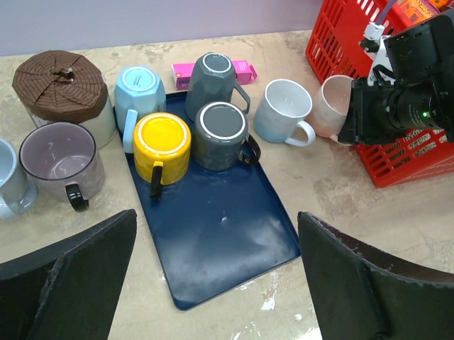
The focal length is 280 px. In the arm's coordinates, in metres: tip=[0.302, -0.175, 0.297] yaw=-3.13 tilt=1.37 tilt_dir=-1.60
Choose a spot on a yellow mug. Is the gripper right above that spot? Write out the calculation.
Yellow mug: pixel (161, 148)
Spot straight below the gripper: (187, 287)
Offset right in the picture ≈ -0.054 m
Offset up in the picture ≈ 0.169 m
Picture right, in the arm's axes = (cos(yaw), sin(yaw)) = (cos(-3.13), sin(-3.13)) = (-1.000, -0.012)
Picture up, in the arm's axes = (-sin(yaw), cos(yaw)) = (0.012, -1.000)
Move = offset right × picture right + offset up × picture up = -0.054 × (-1.000, -0.012) + 0.169 × (0.012, -1.000) = (0.056, -0.168) m
Target = tip + move = (0.302, -0.175) + (0.056, -0.168) = (0.358, -0.343) m
Distance to move = √(0.056² + (-0.168)²) = 0.177 m
Lined up (within 0.02 m)? 0.177 ≥ 0.02, so no
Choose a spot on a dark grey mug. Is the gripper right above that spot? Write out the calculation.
Dark grey mug: pixel (221, 127)
Spot straight below the gripper: (187, 287)
Offset right in the picture ≈ 0.031 m
Offset up in the picture ≈ 0.217 m
Picture right, in the arm's axes = (cos(yaw), sin(yaw)) = (cos(-3.13), sin(-3.13)) = (-1.000, -0.012)
Picture up, in the arm's axes = (-sin(yaw), cos(yaw)) = (0.012, -1.000)
Move = offset right × picture right + offset up × picture up = 0.031 × (-1.000, -0.012) + 0.217 × (0.012, -1.000) = (-0.028, -0.217) m
Target = tip + move = (0.302, -0.175) + (-0.028, -0.217) = (0.274, -0.392) m
Distance to move = √((-0.028)² + (-0.217)²) = 0.219 m
Lined up (within 0.02 m)? 0.219 ≥ 0.02, so no
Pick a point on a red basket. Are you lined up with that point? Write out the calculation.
Red basket: pixel (421, 155)
Spot straight below the gripper: (187, 287)
Offset right in the picture ≈ 0.341 m
Offset up in the picture ≈ 0.181 m
Picture right, in the arm's axes = (cos(yaw), sin(yaw)) = (cos(-3.13), sin(-3.13)) = (-1.000, -0.012)
Picture up, in the arm's axes = (-sin(yaw), cos(yaw)) = (0.012, -1.000)
Move = offset right × picture right + offset up × picture up = 0.341 × (-1.000, -0.012) + 0.181 × (0.012, -1.000) = (-0.339, -0.185) m
Target = tip + move = (0.302, -0.175) + (-0.339, -0.185) = (-0.037, -0.360) m
Distance to move = √((-0.339)² + (-0.185)²) = 0.386 m
Lined up (within 0.02 m)? 0.386 ≥ 0.02, so no
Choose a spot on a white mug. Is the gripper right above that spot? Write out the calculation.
White mug: pixel (286, 102)
Spot straight below the gripper: (187, 287)
Offset right in the picture ≈ 0.161 m
Offset up in the picture ≈ 0.327 m
Picture right, in the arm's axes = (cos(yaw), sin(yaw)) = (cos(-3.13), sin(-3.13)) = (-1.000, -0.012)
Picture up, in the arm's axes = (-sin(yaw), cos(yaw)) = (0.012, -1.000)
Move = offset right × picture right + offset up × picture up = 0.161 × (-1.000, -0.012) + 0.327 × (0.012, -1.000) = (-0.157, -0.329) m
Target = tip + move = (0.302, -0.175) + (-0.157, -0.329) = (0.145, -0.504) m
Distance to move = √((-0.157)² + (-0.329)²) = 0.365 m
Lined up (within 0.02 m)? 0.365 ≥ 0.02, so no
